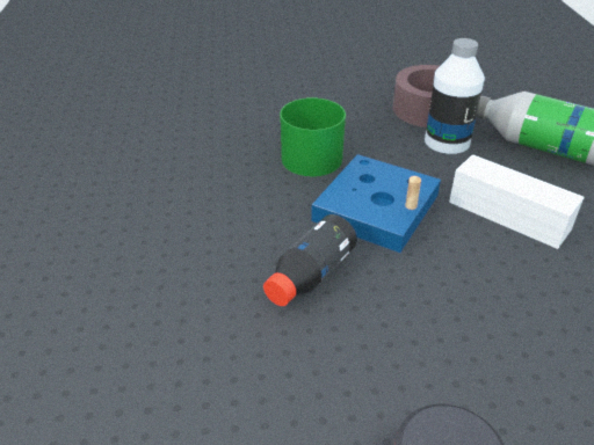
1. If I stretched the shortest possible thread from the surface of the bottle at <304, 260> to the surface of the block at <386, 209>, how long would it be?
1.0 in
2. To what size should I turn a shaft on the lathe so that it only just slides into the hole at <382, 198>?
1.1 in
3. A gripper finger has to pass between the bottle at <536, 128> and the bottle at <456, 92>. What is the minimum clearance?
0.5 in
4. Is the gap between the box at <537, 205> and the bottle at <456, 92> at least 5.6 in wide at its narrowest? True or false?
false
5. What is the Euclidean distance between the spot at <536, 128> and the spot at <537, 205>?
6.9 in
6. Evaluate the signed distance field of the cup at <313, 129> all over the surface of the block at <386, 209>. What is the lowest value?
0.9 in
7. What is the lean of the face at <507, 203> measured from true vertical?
0°
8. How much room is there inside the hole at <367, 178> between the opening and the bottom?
0.4 in
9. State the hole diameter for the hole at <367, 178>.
0.8 in
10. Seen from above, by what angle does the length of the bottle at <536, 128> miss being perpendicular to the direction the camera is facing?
32°
